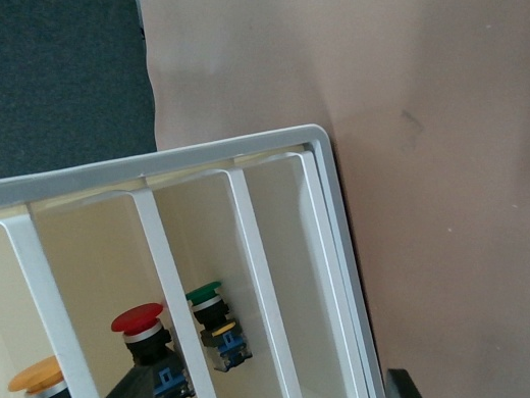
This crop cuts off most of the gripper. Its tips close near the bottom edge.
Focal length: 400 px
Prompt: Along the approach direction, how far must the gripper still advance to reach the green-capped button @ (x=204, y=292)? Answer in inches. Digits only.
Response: 7.7

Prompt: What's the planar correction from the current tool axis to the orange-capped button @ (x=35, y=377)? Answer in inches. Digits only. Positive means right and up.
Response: (-5.8, -1.0)

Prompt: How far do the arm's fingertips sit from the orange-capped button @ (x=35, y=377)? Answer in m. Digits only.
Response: 0.165

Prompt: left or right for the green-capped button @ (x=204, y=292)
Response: left

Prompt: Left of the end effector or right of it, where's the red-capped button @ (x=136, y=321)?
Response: left

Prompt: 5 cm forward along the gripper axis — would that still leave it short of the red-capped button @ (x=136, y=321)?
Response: Yes.

